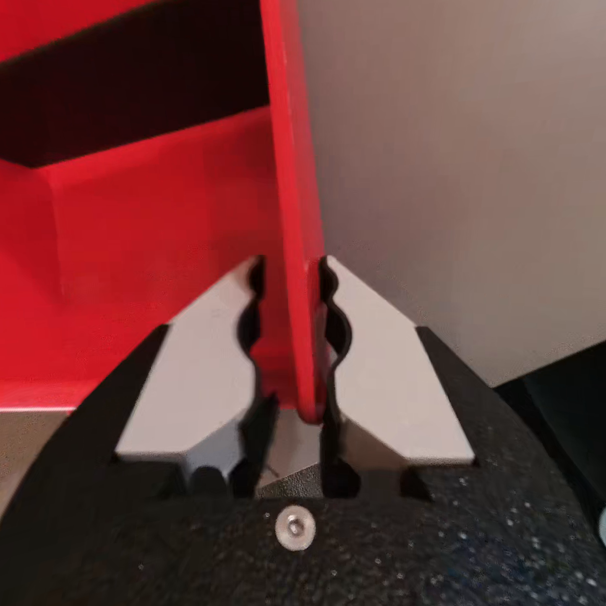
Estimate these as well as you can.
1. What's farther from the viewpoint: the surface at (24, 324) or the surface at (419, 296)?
surface at (24, 324)
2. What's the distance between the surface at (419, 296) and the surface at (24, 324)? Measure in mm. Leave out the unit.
236
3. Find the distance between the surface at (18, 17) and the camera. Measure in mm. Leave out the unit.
204
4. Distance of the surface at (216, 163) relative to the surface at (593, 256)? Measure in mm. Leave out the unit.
191
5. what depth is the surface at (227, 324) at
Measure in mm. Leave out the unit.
93
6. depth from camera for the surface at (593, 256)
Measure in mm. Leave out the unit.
152
